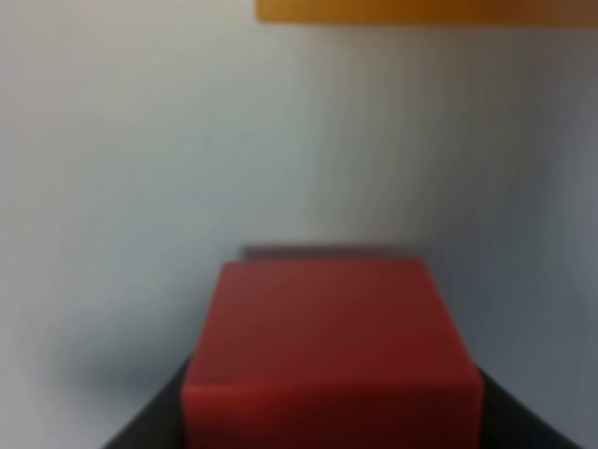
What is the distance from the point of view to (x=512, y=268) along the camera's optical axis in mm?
132

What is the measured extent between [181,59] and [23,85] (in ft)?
0.105

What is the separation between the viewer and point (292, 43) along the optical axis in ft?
0.364

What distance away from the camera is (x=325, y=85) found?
0.374ft

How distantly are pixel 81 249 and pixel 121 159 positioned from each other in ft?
0.078

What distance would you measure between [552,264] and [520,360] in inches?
1.07

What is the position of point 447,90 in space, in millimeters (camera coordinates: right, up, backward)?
(30, 28, -115)

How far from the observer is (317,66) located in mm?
113

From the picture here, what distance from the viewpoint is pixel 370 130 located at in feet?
0.387

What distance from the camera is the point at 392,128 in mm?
118

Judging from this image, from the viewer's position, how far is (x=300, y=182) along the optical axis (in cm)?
12.2

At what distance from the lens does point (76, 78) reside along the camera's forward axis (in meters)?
0.113

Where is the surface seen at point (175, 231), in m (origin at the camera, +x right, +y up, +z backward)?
(-0.027, -0.001, -0.127)

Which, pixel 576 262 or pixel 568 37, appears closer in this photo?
pixel 568 37

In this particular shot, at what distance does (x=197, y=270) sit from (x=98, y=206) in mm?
26
